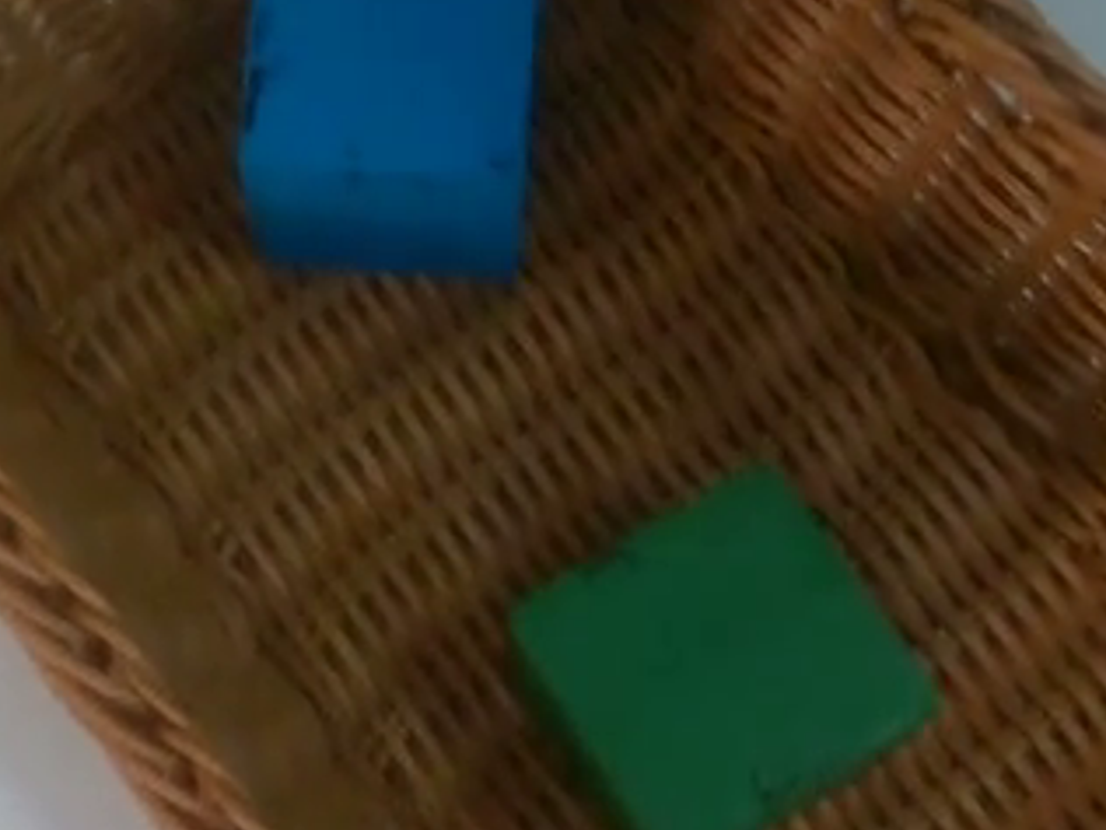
1. To grasp the green cube at (x=719, y=667), what opening width is needed? A rough figure will do.
52 mm.
